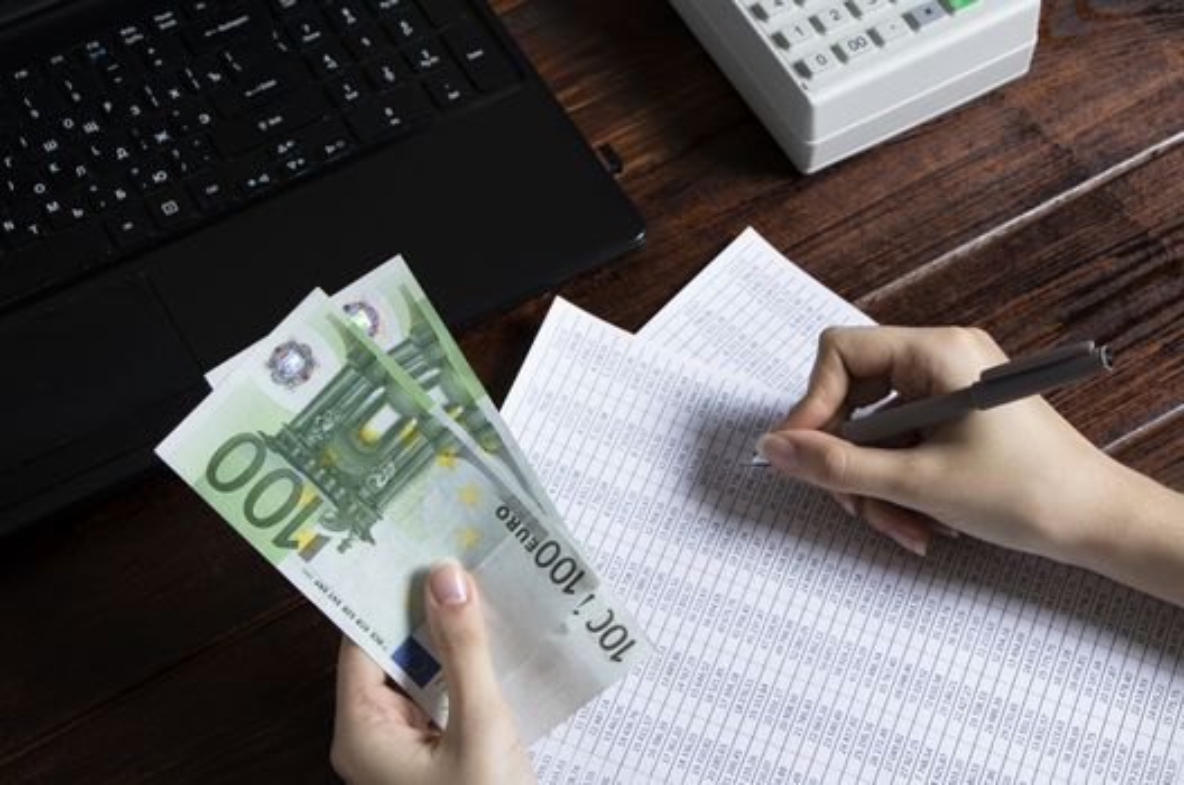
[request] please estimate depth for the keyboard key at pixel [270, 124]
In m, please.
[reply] 0.865
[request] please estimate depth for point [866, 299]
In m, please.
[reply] 0.866
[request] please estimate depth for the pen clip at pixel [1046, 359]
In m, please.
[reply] 0.741
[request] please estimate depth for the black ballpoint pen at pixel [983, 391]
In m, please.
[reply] 0.765
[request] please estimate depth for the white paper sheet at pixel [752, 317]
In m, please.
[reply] 0.861
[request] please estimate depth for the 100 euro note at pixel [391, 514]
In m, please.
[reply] 0.759
